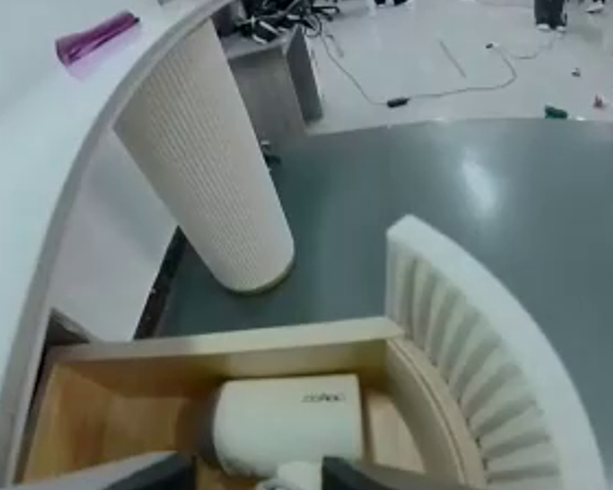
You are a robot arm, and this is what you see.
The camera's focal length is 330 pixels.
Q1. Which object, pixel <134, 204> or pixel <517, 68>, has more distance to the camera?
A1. Pixel <517, 68>

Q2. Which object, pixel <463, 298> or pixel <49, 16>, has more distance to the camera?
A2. Pixel <49, 16>

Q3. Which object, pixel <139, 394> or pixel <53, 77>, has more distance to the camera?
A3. Pixel <53, 77>

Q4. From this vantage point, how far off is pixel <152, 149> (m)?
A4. 0.622 m

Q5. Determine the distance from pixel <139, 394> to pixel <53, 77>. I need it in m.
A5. 0.581 m

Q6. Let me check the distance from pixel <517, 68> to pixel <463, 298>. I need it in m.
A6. 2.935 m

